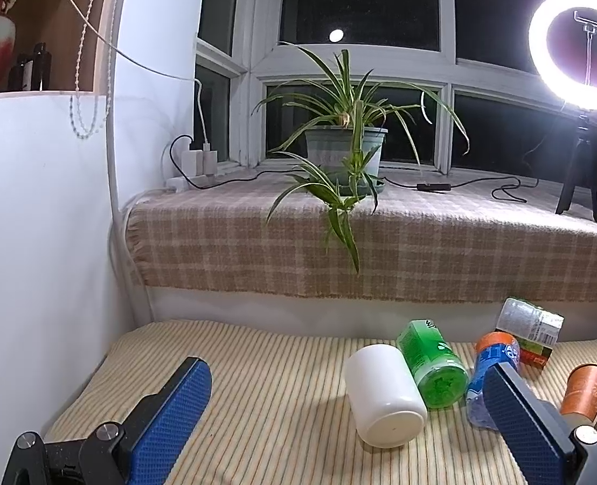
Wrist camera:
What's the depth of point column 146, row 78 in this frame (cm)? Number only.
54.0
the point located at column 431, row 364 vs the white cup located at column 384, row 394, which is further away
point located at column 431, row 364
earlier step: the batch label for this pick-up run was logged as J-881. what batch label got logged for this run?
the batch label logged was J-881.
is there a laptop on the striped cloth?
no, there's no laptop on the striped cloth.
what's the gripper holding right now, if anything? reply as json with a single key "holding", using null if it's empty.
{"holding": null}
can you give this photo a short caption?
gripper facing containers beneath a windowsill plant
